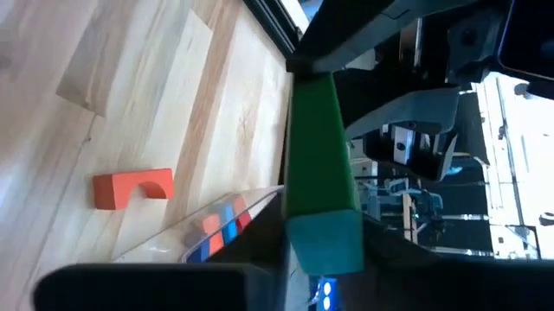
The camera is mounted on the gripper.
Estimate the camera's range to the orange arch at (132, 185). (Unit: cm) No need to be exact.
about 24cm
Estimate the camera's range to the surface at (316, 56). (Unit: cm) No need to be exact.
about 10cm
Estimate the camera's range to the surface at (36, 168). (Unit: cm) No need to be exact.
about 21cm
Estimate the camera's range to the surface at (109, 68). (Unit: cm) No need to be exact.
about 26cm
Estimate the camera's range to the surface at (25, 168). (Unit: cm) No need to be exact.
about 20cm
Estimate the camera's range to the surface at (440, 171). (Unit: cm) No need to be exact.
about 18cm
